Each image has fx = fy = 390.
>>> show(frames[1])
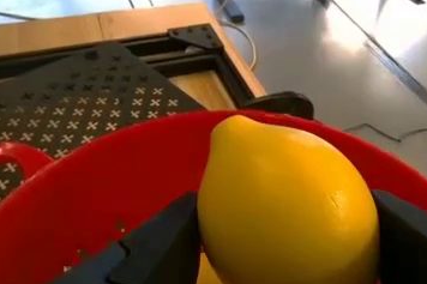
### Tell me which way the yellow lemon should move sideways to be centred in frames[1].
left

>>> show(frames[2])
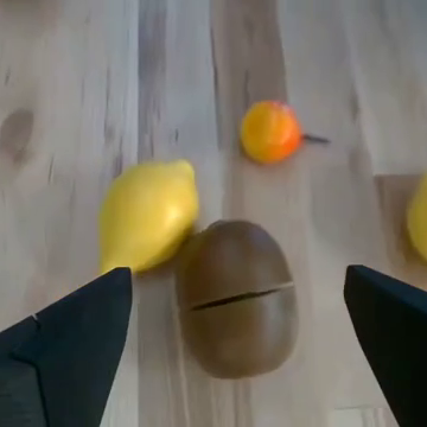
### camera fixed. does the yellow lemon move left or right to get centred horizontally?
right

